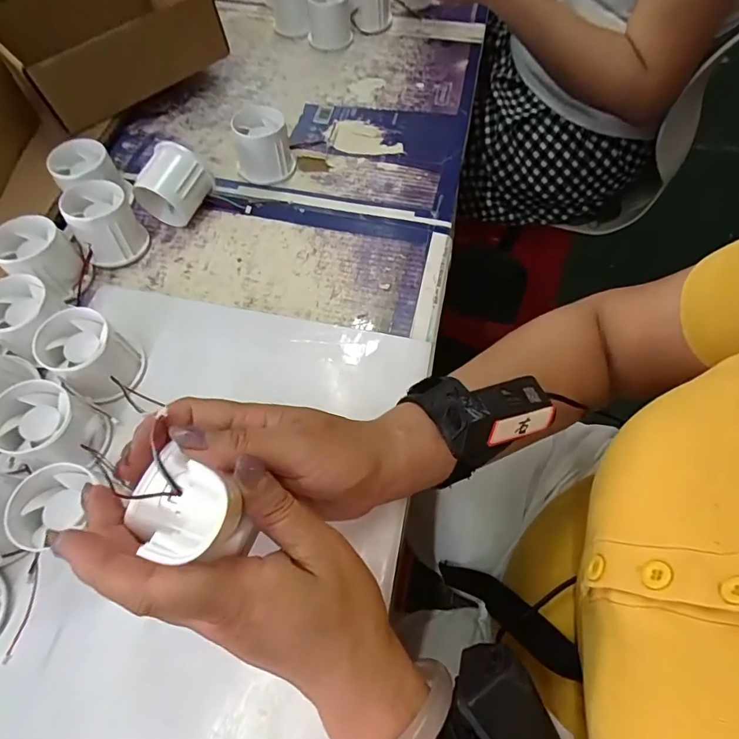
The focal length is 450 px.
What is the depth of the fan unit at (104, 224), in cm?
40.5
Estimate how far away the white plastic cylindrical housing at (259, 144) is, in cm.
45.5
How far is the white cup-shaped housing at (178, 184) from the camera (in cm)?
41.8
